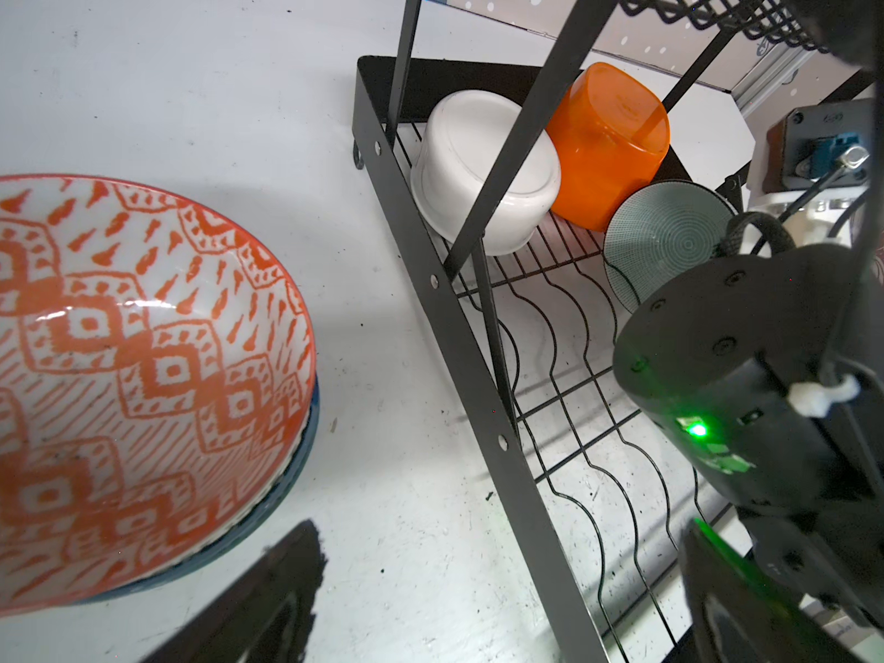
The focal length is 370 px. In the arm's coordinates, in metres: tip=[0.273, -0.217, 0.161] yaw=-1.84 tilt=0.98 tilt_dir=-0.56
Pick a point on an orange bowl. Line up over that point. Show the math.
Orange bowl: pixel (606, 150)
Spot straight below the gripper: (394, 527)
Offset right in the image ≈ 0.114 m
Offset up in the image ≈ 0.235 m
Image right, in the arm's axes = (cos(yaw), sin(yaw)) = (cos(-1.84), sin(-1.84)) = (-0.266, -0.964)
Image up, in the arm's axes = (-sin(yaw), cos(yaw)) = (0.964, -0.266)
Move = offset right × image right + offset up × image up = 0.114 × (-0.266, -0.964) + 0.235 × (0.964, -0.266) = (0.196, -0.172) m
New position = tip + move = (0.273, -0.217) + (0.196, -0.172) = (0.469, -0.389) m
Length of the move = √(0.196² + (-0.172)²) = 0.261 m
Already lined up (within 0.02 m)? 0.261 ≥ 0.02, so no
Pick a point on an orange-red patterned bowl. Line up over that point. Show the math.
Orange-red patterned bowl: pixel (114, 373)
Spot straight below the gripper: (394, 527)
Offset right in the image ≈ -0.122 m
Offset up in the image ≈ 0.052 m
Image right, in the arm's axes = (cos(yaw), sin(yaw)) = (cos(-1.84), sin(-1.84)) = (-0.266, -0.964)
Image up, in the arm's axes = (-sin(yaw), cos(yaw)) = (0.964, -0.266)
Move = offset right × image right + offset up × image up = -0.122 × (-0.266, -0.964) + 0.052 × (0.964, -0.266) = (0.083, 0.104) m
New position = tip + move = (0.273, -0.217) + (0.083, 0.104) = (0.356, -0.113) m
Length of the move = √(0.083² + 0.104²) = 0.133 m
Already lined up (within 0.02 m)? 0.133 ≥ 0.02, so no
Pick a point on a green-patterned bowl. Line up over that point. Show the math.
Green-patterned bowl: pixel (664, 241)
Spot straight below the gripper: (394, 527)
Offset right in the image ≈ 0.186 m
Offset up in the image ≈ 0.195 m
Image right, in the arm's axes = (cos(yaw), sin(yaw)) = (cos(-1.84), sin(-1.84)) = (-0.266, -0.964)
Image up, in the arm's axes = (-sin(yaw), cos(yaw)) = (0.964, -0.266)
Move = offset right × image right + offset up × image up = 0.186 × (-0.266, -0.964) + 0.195 × (0.964, -0.266) = (0.139, -0.231) m
New position = tip + move = (0.273, -0.217) + (0.139, -0.231) = (0.412, -0.448) m
Length of the move = √(0.139² + (-0.231)²) = 0.270 m
Already lined up (within 0.02 m)? 0.270 ≥ 0.02, so no
